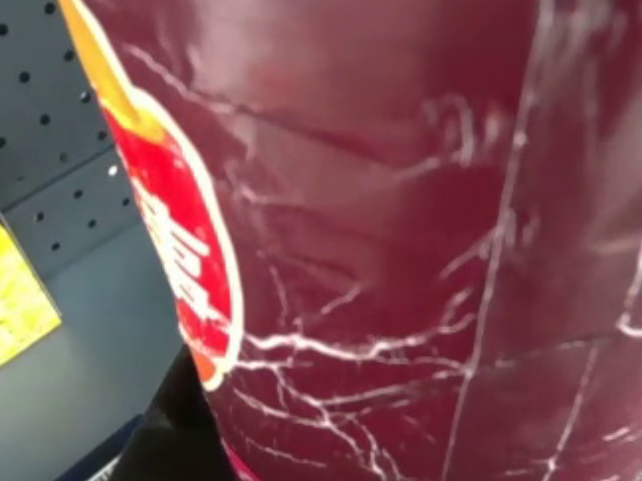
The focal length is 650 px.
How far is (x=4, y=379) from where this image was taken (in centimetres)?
33.8

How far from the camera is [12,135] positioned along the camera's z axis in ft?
1.064

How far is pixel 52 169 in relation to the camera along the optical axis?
1.140 ft

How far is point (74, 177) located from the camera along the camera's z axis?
0.360m

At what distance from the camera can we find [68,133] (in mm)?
346

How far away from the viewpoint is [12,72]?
0.312m
